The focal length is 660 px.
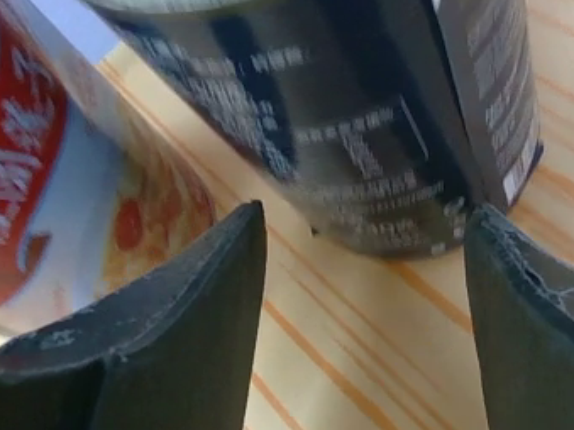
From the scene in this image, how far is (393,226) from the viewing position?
14.4 centimetres

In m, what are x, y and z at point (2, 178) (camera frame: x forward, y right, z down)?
(0.123, -0.050, -0.007)

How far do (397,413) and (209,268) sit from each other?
0.233ft

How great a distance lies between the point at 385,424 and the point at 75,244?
0.079 metres

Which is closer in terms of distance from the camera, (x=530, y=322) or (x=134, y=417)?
(x=134, y=417)

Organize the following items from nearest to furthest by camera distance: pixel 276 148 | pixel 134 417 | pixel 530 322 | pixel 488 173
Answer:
pixel 134 417, pixel 530 322, pixel 276 148, pixel 488 173

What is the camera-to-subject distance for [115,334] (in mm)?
82

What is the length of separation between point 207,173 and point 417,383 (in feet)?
0.295

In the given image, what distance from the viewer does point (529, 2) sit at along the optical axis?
0.594 ft

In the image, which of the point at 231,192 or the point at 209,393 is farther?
the point at 231,192

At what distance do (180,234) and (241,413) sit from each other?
0.064m

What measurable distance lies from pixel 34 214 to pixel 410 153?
73 mm

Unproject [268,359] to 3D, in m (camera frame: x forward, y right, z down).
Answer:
(0.172, -0.004, 0.036)

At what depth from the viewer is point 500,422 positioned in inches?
4.39

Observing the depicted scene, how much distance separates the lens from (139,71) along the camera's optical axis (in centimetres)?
23.0

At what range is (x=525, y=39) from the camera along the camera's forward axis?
12.2cm

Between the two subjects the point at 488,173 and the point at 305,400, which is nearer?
the point at 488,173

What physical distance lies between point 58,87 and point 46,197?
0.069ft

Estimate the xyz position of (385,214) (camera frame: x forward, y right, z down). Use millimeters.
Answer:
(137, 20, 0)

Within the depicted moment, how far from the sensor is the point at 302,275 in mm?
179

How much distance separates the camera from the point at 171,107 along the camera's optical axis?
220mm

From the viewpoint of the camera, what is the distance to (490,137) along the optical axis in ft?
0.410

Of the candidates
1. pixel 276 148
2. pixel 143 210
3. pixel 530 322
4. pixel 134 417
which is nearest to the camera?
pixel 134 417
